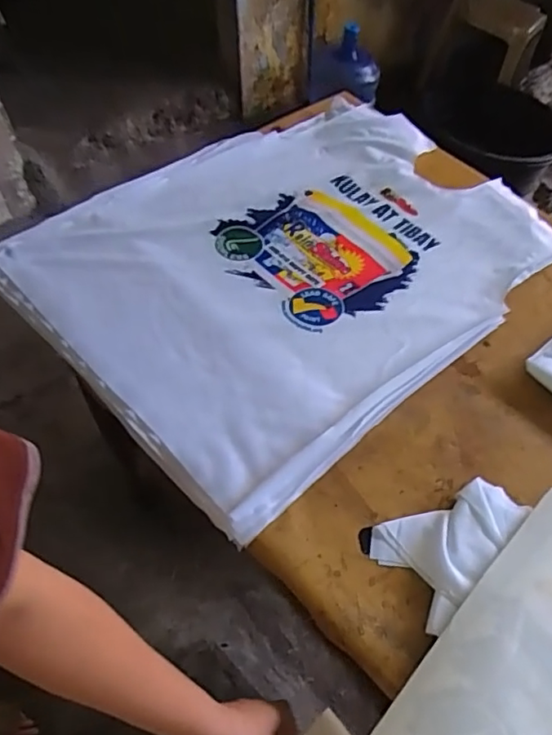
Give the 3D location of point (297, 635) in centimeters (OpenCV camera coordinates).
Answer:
(4.9, 58.4, 120.5)

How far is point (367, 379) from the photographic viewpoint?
70.3 cm

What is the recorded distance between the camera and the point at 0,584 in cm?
32.4

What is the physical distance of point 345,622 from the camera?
0.534 m

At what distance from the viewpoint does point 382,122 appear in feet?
3.374

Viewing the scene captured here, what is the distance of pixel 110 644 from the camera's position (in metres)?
0.398

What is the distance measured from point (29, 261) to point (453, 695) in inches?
29.24

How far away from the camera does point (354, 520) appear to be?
60.0 centimetres

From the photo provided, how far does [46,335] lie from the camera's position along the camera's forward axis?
75.3cm

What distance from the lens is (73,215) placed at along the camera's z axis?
88.2 cm

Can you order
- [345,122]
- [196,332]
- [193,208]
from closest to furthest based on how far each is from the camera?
[196,332]
[193,208]
[345,122]

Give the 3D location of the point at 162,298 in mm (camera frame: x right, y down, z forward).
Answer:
(-145, -88, 779)

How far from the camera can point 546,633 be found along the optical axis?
485 millimetres

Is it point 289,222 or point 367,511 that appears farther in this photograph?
point 289,222

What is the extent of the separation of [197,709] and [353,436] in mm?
322

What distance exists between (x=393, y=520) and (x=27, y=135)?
206.4cm

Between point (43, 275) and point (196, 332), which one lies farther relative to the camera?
point (43, 275)

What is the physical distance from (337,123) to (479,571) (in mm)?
811

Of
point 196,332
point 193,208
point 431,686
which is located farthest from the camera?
point 193,208

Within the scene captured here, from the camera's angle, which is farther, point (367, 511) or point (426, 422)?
point (426, 422)

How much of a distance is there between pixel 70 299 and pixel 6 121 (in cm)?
129.6

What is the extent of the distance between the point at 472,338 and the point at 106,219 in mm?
550

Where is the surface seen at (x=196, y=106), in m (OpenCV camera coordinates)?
(-0.284, -0.959, 2.248)
